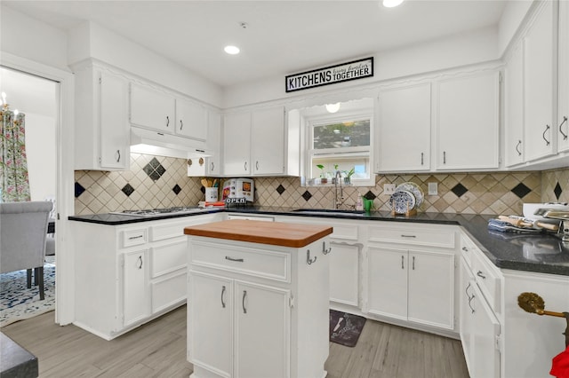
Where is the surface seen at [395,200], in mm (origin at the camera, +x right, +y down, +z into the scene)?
(1064, 107, 2568)

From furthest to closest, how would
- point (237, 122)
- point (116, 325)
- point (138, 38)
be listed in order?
point (237, 122)
point (138, 38)
point (116, 325)

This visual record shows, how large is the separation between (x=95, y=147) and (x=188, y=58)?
134 centimetres

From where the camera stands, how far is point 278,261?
4.55 feet

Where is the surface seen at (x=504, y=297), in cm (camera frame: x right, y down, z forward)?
(83, 41, 101)

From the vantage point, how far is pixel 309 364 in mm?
1470

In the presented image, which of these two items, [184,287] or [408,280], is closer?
[408,280]

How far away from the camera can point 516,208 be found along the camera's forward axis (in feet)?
7.96

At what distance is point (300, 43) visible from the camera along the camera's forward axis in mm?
2562

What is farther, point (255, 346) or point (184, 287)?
point (184, 287)

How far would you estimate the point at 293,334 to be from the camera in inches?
53.2

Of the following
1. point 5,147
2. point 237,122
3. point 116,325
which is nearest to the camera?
point 116,325

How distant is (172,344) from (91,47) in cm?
248

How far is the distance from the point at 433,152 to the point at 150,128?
2789 millimetres

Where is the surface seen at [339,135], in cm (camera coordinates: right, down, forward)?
(70, -69, 343)

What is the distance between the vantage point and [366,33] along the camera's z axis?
7.83 ft

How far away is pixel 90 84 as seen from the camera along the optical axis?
7.43ft

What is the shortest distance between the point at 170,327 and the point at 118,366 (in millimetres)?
512

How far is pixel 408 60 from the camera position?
2564 millimetres

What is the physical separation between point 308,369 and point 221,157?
2830 millimetres

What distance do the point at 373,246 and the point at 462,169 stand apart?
105 cm

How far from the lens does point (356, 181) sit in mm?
3211
